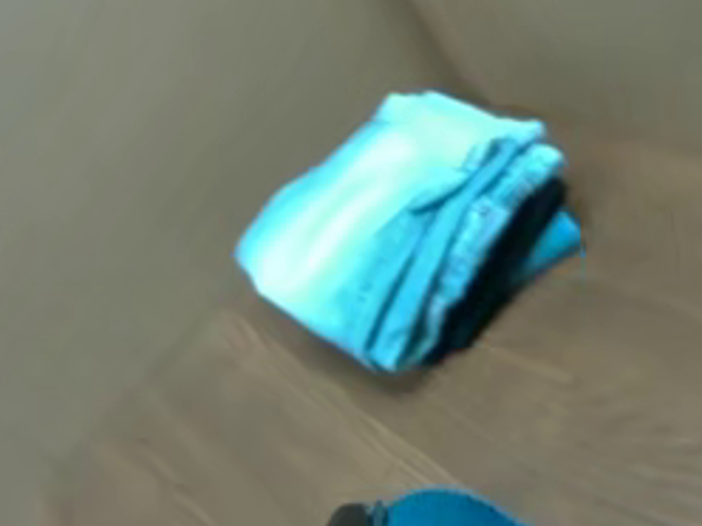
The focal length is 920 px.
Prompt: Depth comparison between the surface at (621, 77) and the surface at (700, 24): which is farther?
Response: surface at (621, 77)

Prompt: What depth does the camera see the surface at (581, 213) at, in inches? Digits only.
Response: 34.0

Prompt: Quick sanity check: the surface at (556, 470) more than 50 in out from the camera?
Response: No.

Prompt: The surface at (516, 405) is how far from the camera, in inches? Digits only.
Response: 29.4

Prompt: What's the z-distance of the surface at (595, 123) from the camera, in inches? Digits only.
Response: 36.5

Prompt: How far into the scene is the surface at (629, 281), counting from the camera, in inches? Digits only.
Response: 30.4

